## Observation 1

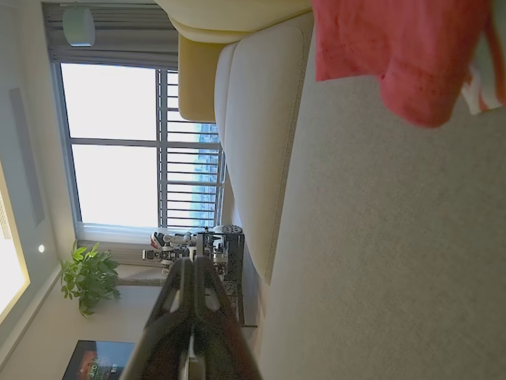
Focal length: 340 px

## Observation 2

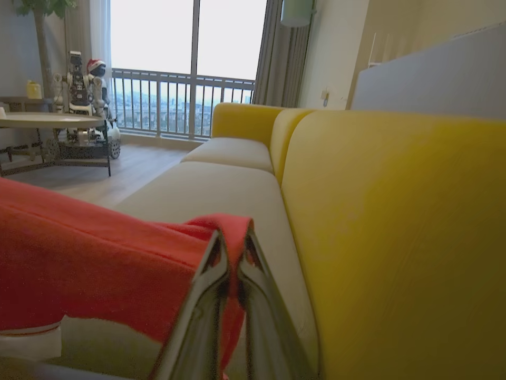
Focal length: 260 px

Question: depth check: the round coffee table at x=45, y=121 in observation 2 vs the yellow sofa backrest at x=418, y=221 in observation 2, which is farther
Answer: the round coffee table

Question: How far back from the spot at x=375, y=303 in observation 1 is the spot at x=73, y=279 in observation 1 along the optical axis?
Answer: 3.31m

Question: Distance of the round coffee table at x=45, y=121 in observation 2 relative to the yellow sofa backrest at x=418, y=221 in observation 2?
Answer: 2.07m

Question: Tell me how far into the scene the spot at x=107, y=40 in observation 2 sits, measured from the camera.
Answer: 3.32m

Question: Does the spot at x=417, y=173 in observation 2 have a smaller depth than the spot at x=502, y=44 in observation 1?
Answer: no

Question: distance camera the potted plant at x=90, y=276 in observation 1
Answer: 3.52m

